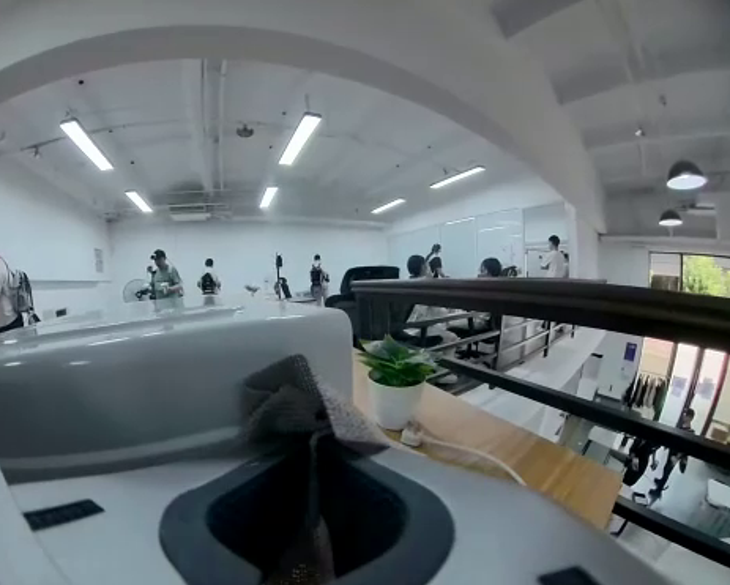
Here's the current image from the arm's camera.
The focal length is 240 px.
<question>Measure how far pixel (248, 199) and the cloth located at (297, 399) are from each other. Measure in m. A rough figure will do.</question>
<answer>approx 5.8 m</answer>
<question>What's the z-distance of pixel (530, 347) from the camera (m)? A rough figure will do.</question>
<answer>2.4 m or so.</answer>
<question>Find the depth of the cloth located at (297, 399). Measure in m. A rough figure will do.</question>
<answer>0.1 m from the camera.</answer>
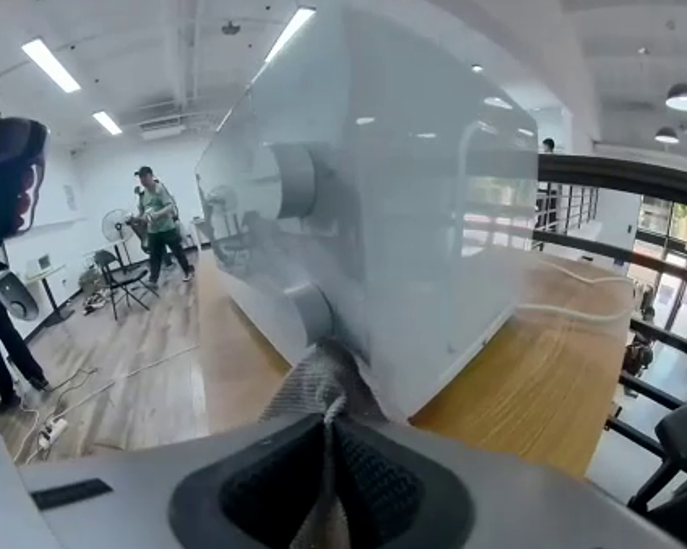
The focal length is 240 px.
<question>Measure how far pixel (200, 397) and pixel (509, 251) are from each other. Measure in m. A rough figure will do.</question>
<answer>approx 1.5 m</answer>
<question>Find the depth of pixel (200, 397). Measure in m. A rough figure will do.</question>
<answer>1.2 m from the camera.</answer>
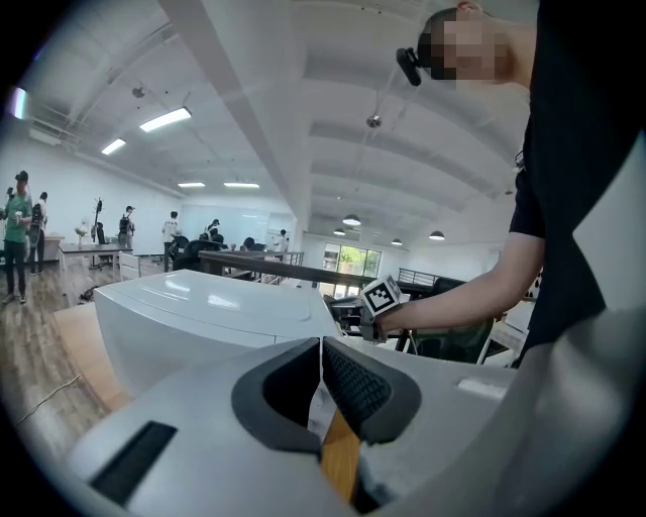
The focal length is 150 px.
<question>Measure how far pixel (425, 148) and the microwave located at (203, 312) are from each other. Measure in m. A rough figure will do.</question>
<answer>approx 3.8 m</answer>
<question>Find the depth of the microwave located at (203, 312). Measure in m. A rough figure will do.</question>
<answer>0.2 m from the camera.</answer>
